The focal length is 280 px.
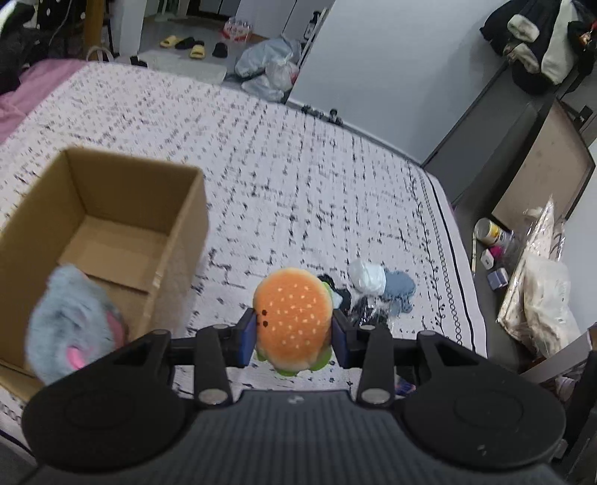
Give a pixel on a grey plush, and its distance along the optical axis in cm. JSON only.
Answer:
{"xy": [70, 321], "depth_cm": 13.6}

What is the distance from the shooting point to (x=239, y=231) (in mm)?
324

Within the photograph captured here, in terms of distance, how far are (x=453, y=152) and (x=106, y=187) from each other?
5.204 feet

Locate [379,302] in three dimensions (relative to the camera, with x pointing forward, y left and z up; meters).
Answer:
(0.347, -0.111, -0.070)

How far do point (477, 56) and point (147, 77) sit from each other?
4.870 feet

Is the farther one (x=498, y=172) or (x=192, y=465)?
(x=498, y=172)

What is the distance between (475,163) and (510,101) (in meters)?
0.395

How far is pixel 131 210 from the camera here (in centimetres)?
23.7

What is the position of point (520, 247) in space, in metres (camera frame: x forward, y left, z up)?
(0.527, -0.567, 0.004)

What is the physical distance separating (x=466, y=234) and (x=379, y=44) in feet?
3.485

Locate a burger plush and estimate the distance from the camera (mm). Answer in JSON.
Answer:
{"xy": [292, 317], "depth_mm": 131}

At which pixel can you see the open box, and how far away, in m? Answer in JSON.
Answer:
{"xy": [111, 224], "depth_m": 0.250}

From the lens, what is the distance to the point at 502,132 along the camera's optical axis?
927mm

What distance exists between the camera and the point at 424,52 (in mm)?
1013

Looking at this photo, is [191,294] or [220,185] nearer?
[191,294]

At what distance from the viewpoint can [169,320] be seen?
167 mm

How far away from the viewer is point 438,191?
567mm

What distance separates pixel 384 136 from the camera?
57.87 inches

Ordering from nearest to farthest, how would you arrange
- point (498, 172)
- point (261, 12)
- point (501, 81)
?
point (498, 172), point (501, 81), point (261, 12)

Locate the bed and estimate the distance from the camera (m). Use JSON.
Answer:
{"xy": [298, 194], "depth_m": 0.395}

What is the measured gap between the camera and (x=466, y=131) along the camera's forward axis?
119.9 cm
